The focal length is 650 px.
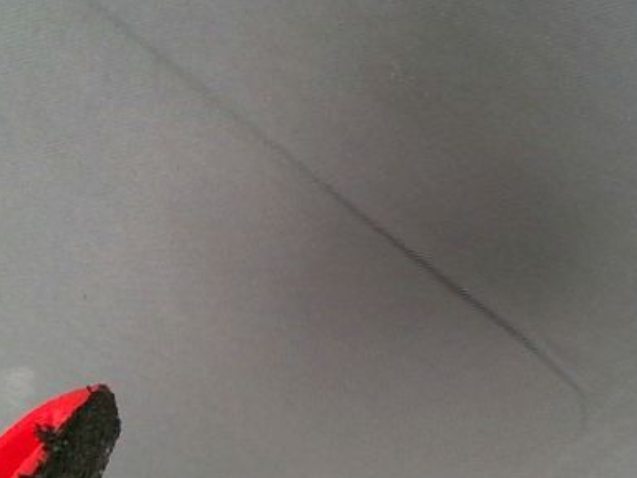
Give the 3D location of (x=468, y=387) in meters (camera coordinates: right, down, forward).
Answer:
(0.055, 0.054, 0.230)

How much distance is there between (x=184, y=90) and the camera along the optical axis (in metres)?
0.199

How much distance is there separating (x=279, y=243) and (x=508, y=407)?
0.104m

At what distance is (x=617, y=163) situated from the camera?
199mm

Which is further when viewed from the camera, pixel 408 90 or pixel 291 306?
pixel 291 306

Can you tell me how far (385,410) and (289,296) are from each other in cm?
5.8

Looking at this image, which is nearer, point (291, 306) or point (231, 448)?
point (291, 306)

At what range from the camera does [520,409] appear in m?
0.232

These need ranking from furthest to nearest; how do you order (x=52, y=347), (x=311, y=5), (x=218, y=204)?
(x=52, y=347) → (x=218, y=204) → (x=311, y=5)

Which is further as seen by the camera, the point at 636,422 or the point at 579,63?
the point at 636,422

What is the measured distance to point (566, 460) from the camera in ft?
0.784

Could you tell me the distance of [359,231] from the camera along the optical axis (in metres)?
0.211

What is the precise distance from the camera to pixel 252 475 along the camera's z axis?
0.248 metres

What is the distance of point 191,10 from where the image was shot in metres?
0.191

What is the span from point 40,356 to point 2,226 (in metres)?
0.048

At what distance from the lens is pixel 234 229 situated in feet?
0.700

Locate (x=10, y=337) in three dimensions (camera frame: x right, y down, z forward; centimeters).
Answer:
(-10.6, 3.5, 23.2)

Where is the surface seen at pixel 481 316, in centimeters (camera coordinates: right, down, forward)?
(5.7, 2.7, 22.0)

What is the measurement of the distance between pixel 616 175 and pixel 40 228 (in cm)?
18.7

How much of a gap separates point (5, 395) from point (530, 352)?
0.623 ft

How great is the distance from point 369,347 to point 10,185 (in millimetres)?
128

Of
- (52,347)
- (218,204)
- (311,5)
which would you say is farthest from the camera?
(52,347)

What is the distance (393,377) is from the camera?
230 mm
